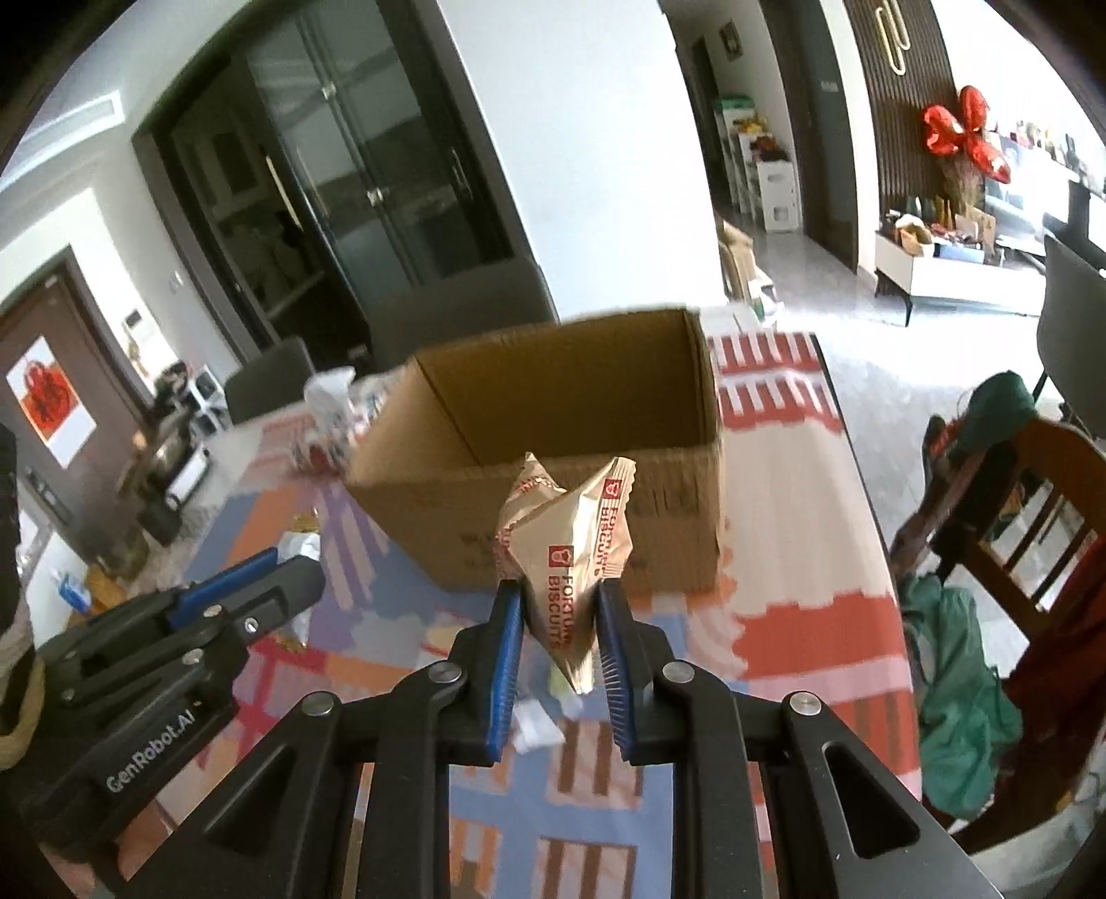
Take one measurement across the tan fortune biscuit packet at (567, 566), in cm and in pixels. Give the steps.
Actual span ≈ 3.2 cm
Edges: (494, 546), (607, 577)
Apparent span = √((607 - 494)² + (577 - 546)²) = 117 px
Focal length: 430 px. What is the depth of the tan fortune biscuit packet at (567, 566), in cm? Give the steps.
Distance = focal length · actual span / apparent span = 430 · 3.2 / 117 = 11.8 cm
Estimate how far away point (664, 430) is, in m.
0.360
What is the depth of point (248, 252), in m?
1.943
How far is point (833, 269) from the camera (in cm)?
203.6
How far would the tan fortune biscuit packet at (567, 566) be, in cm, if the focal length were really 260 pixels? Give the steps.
Distance = focal length · actual span / apparent span = 260 · 3.2 / 117 = 7.1 cm
